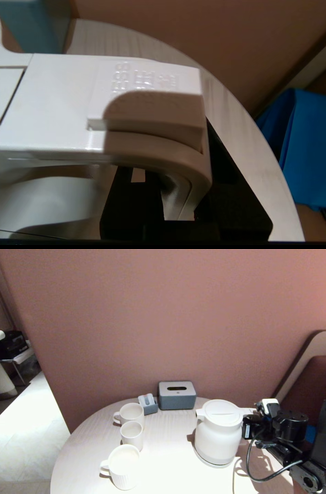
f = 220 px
Q: Need to know how much deeper the point at (231, 11) is than the point at (246, 159). Answer in mm. Tell me briefly.
A: By about 133 millimetres.
Q: Need to know how much deeper the point at (319, 97) is than the point at (265, 188). Answer in mm. Tell me briefly.
A: By about 251 millimetres.
Q: Need to know how much deeper the point at (278, 124) is than the point at (240, 132). Answer in mm. Tell me briefly.
A: By about 251 millimetres.
Q: What distance is there between the point at (246, 159) and the point at (319, 97) in mm? Tell me briefly.
A: Roughly 355 millimetres in a straight line.
Q: Find the real distance, not the image one, between the point at (265, 188) and the point at (240, 132). Answer in mm. Tell me briefly.
A: Straight line: 69 millimetres.
Q: Camera-to-point at (303, 63) range in mm? Tell me briefly.
A: Approximately 509 millimetres.
Q: How far apart are the point at (231, 11) and the point at (303, 63) in real space, point to point in mm? Answer in a sentence.
A: I get 240 millimetres.
